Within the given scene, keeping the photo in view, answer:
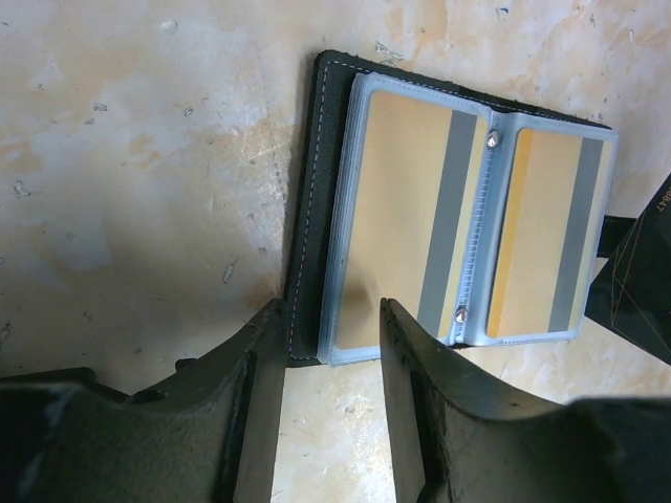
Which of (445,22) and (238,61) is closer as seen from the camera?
(238,61)

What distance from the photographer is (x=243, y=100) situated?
0.436 feet

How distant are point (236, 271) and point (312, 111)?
0.056 metres

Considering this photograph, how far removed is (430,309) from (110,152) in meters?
0.120

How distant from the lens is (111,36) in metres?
0.114

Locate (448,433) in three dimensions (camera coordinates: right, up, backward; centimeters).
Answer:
(1.5, -2.5, -6.1)

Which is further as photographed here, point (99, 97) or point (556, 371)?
point (556, 371)

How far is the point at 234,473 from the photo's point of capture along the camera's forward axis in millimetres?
69

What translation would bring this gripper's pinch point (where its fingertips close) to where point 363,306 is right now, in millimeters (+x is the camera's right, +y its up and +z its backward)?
(11, 0, -8)

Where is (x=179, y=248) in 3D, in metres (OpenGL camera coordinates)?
(-0.046, 0.001, -0.134)

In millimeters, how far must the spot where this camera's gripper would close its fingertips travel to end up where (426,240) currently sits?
44

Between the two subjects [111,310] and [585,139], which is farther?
[585,139]

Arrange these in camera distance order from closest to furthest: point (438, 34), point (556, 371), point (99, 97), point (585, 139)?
1. point (99, 97)
2. point (438, 34)
3. point (585, 139)
4. point (556, 371)

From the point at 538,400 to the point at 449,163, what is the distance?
106mm

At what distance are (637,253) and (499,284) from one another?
69 mm

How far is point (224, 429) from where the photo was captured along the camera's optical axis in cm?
6.3

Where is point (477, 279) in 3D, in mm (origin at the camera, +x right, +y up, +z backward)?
(58, -11, -184)

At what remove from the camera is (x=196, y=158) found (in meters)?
0.130

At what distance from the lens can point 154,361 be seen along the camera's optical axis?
13.7 cm

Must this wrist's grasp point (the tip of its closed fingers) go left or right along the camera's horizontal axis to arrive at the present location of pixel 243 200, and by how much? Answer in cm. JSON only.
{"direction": "left", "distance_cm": 2.7}

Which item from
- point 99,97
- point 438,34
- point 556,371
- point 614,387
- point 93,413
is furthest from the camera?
point 614,387

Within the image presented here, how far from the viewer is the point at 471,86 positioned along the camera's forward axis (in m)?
0.172

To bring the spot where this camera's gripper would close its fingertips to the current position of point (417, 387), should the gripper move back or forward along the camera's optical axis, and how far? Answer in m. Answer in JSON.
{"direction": "back", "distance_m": 0.067}

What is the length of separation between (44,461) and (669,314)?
23.2 cm

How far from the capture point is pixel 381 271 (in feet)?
0.515

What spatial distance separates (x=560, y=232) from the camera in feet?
0.643
